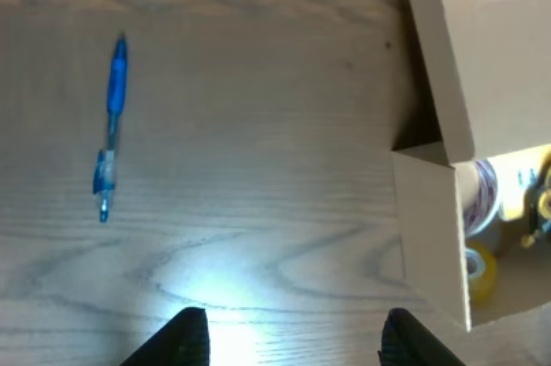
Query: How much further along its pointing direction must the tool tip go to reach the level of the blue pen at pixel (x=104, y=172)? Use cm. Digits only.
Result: 24.1
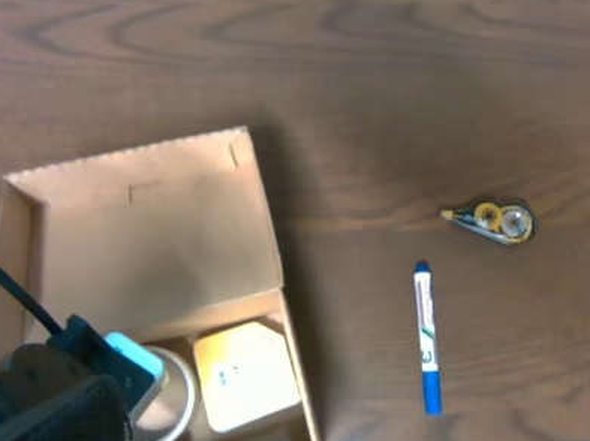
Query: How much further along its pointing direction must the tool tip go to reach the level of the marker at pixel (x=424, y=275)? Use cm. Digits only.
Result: 34.5
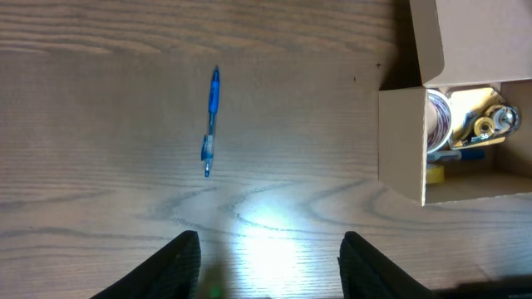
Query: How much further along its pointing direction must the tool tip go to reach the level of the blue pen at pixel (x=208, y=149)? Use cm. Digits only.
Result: 26.0
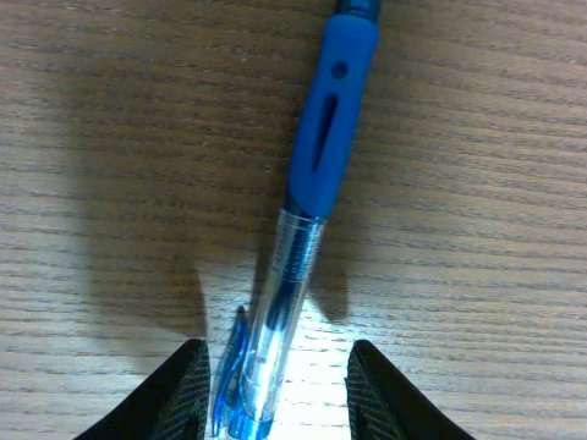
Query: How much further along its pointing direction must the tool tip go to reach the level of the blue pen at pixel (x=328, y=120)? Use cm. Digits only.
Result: 1.1
